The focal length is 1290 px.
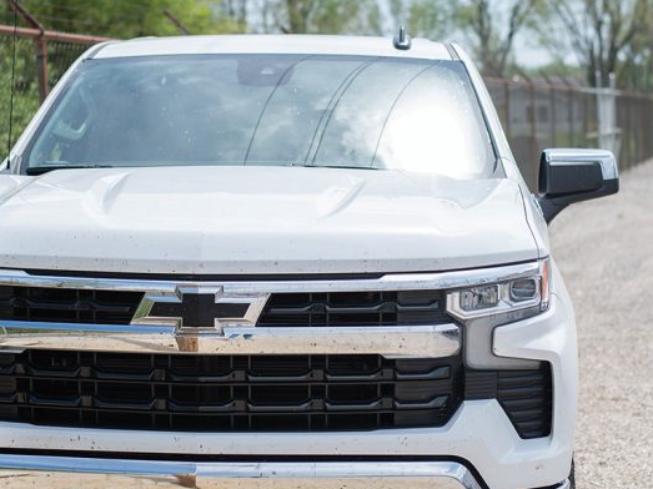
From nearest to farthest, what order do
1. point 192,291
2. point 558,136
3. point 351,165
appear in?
point 192,291
point 351,165
point 558,136

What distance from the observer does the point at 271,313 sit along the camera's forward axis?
324cm

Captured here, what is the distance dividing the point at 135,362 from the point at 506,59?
75.2 m

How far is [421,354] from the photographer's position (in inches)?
128

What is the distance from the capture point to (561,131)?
75.9 ft

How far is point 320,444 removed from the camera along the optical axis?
3.23m

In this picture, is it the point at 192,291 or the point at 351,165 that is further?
the point at 351,165

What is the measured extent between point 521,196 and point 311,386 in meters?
1.06

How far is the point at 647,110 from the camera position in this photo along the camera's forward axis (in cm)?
3764

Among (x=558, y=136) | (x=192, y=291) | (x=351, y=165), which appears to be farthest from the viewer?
(x=558, y=136)

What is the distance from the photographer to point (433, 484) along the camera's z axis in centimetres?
319

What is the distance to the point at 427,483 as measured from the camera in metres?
3.19

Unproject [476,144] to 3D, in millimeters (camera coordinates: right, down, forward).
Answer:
(520, -349, 4443)

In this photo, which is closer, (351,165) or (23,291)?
(23,291)

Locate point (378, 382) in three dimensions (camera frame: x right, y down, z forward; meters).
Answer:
(0.13, 0.35, 3.26)

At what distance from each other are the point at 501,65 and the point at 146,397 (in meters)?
74.6

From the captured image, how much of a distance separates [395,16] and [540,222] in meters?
69.9

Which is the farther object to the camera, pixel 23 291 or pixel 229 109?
pixel 229 109

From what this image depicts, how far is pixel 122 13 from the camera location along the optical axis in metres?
36.1

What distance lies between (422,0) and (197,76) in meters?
74.1

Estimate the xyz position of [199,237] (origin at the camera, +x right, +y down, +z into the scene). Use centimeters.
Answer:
(-32, -2, 328)

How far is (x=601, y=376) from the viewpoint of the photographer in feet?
25.8

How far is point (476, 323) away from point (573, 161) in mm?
1311
